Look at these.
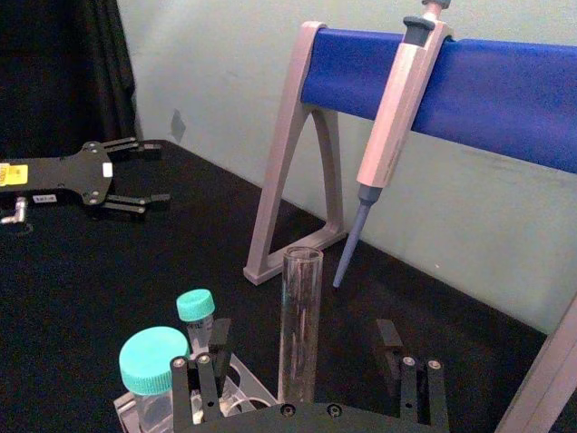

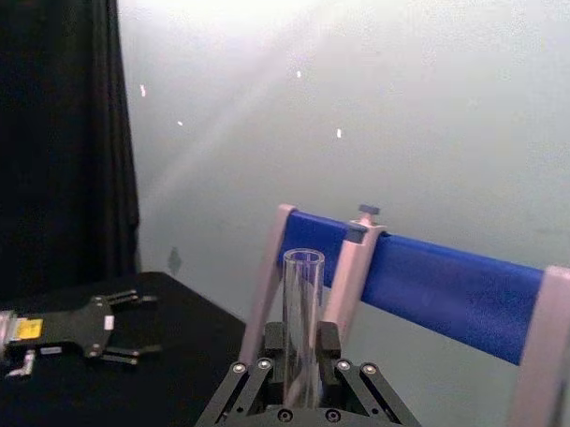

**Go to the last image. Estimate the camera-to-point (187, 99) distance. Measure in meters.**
It's roughly 0.765m from the lens.

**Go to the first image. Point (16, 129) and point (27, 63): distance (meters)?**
Around 0.145m, point to point.

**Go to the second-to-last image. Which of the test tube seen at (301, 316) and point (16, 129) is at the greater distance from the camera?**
Point (16, 129) sits farther back.

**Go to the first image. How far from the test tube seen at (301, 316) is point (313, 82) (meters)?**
My estimate is 0.256m.

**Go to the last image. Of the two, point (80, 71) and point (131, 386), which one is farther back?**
Point (80, 71), I'd say.

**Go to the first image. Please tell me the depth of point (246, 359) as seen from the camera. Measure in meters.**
I'd estimate 0.327m.

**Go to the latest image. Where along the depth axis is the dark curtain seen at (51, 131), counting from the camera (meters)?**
The camera is 0.885m from the dark curtain seen at (51, 131).

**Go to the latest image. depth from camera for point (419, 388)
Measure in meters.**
Around 0.455m.

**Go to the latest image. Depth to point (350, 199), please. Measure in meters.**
It's roughly 0.499m from the lens.

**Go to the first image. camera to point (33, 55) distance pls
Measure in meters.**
0.769m, roughly.

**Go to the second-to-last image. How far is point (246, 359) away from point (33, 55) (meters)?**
The distance is about 0.833m.

